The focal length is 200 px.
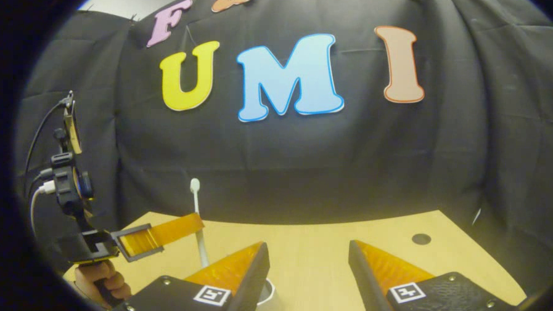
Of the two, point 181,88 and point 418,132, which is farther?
point 181,88

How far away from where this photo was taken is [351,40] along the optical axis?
496mm

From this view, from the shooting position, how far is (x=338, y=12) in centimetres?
49.4

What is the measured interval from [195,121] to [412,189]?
32.73 inches

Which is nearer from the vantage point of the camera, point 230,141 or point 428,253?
point 428,253

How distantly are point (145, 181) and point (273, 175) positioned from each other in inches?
25.68

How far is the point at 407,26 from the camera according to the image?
1.377 feet

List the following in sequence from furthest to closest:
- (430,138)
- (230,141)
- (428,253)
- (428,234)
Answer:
(230,141)
(430,138)
(428,234)
(428,253)

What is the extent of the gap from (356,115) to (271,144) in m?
0.282

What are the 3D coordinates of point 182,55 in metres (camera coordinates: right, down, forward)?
(-0.451, -0.506, 0.709)

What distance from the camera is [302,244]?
1.450 feet

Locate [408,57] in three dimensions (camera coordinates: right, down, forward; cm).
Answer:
(39.0, -35.5, 43.8)

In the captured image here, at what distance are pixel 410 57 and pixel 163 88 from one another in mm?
974

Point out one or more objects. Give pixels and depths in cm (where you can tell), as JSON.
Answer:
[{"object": "toothbrush", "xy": [196, 202]}, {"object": "light wooden desk", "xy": [320, 277], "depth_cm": 31.8}, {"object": "white cup", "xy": [270, 305]}]

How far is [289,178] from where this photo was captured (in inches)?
24.52

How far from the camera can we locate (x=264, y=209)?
0.661 metres

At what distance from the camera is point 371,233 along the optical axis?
0.434 meters

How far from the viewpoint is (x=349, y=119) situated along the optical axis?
0.543m
